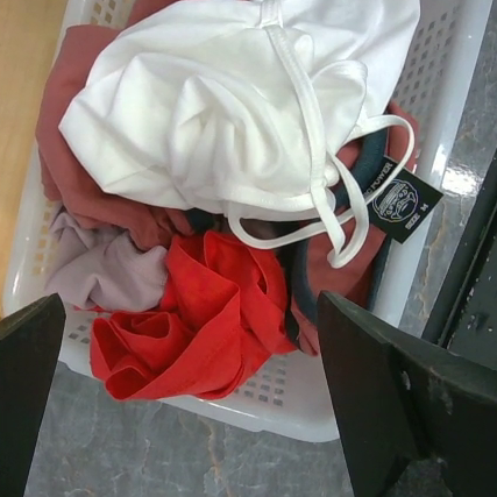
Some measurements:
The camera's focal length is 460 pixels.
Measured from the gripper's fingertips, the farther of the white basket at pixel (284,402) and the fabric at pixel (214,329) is the white basket.
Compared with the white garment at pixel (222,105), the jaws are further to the left in the image.
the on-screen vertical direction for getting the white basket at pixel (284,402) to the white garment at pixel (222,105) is up
